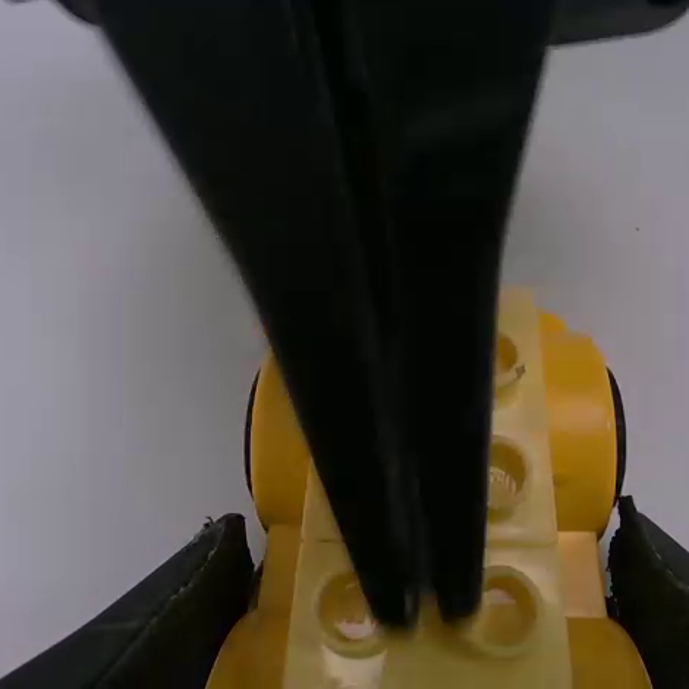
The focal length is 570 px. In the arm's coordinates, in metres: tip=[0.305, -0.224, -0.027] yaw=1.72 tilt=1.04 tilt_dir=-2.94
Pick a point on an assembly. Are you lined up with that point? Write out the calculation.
Assembly: pixel (516, 491)
Where the gripper would land if lowered straight down: (420, 550)
Gap right in the picture ≈ 0.014 m
Gap up in the picture ≈ 0.001 m
Picture right, in the arm's axes = (cos(yaw), sin(yaw)) = (cos(1.72), sin(1.72)) = (-0.149, 0.989)
Picture up, in the arm's axes = (-sin(yaw), cos(yaw)) = (-0.989, -0.149)
Move = gap right × picture right + gap up × picture up = 0.014 × (-0.149, 0.989) + 0.001 × (-0.989, -0.149) = (-0.003, 0.014) m
Target = tip + move = (0.305, -0.224) + (-0.003, 0.014) = (0.302, -0.210) m
Length of the move = √((-0.003)² + 0.014²) = 0.014 m
Lined up (within 0.02 m)? 0.014 < 0.02, so yes
